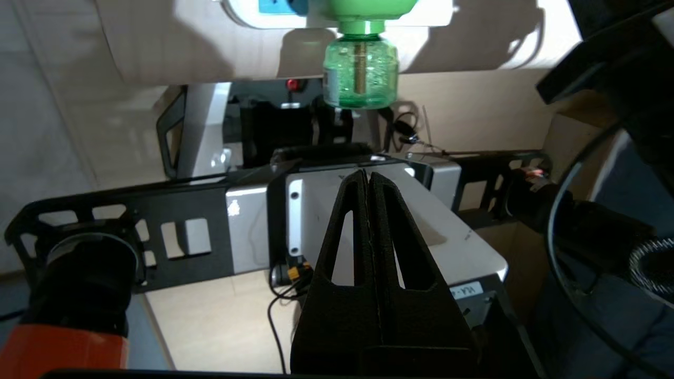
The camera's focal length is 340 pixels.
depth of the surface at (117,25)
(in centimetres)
22.4 centimetres
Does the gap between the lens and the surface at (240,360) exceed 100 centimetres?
yes
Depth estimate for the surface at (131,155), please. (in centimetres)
103.4 centimetres
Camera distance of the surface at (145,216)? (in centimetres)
41.4 centimetres
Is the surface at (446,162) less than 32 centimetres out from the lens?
no
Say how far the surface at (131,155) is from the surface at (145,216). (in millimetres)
747 millimetres
